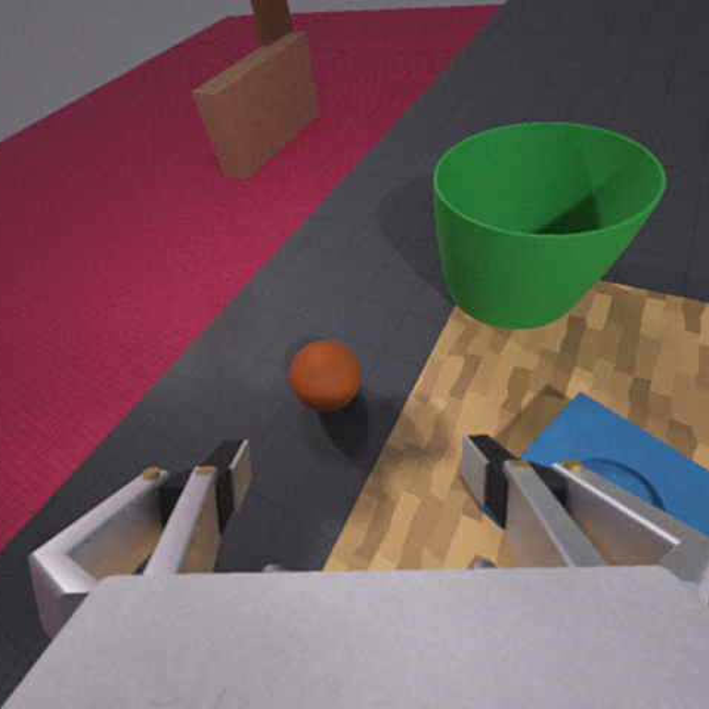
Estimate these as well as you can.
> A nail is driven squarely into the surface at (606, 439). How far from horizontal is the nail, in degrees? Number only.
90
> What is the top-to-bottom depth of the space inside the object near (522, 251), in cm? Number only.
7.5
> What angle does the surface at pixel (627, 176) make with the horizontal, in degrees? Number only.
84
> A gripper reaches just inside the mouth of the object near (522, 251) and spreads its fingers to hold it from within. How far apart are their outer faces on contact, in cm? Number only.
10.4
